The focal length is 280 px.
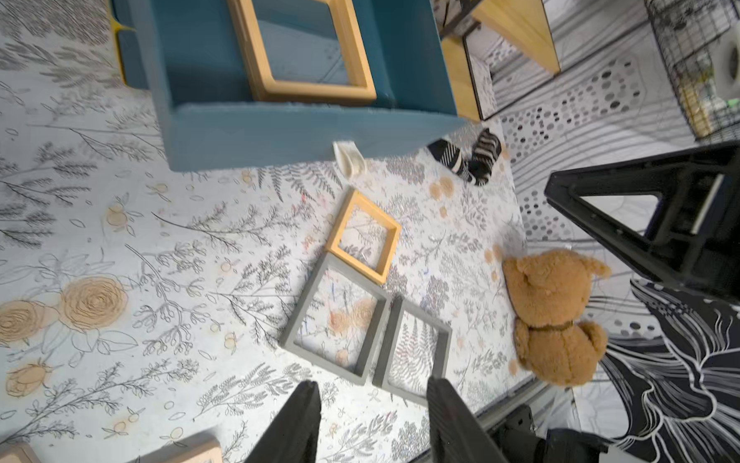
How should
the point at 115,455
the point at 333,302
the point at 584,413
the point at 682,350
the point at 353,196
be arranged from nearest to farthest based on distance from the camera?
the point at 115,455
the point at 333,302
the point at 353,196
the point at 682,350
the point at 584,413

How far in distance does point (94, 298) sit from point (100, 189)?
0.09 meters

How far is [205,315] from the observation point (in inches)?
10.53

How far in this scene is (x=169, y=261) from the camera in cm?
25.9

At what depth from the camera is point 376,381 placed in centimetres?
35.4

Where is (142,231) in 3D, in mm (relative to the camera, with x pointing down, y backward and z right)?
(0, -252, -206)

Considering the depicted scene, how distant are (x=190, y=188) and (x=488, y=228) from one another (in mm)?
542

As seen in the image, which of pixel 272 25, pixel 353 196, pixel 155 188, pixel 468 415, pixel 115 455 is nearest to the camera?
pixel 468 415

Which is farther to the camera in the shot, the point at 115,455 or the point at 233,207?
the point at 233,207

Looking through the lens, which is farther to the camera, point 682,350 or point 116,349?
point 682,350

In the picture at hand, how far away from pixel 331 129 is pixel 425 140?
102 millimetres

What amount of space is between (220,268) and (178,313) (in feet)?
0.17

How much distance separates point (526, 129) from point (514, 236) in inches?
12.18

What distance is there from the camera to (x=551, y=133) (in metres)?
0.73

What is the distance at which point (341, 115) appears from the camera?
0.459 ft

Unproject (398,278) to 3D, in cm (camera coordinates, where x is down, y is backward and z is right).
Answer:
(6.6, -42.3, 4.3)

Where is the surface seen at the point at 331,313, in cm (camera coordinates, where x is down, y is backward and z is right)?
(9.5, -34.5, -4.7)

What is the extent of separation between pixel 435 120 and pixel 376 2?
14.4 centimetres

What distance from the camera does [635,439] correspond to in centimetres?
61.0

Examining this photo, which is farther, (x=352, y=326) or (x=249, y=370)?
(x=352, y=326)

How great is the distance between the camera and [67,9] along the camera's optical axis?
252mm

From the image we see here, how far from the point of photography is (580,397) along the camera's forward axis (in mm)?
688

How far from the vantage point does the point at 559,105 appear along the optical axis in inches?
28.18
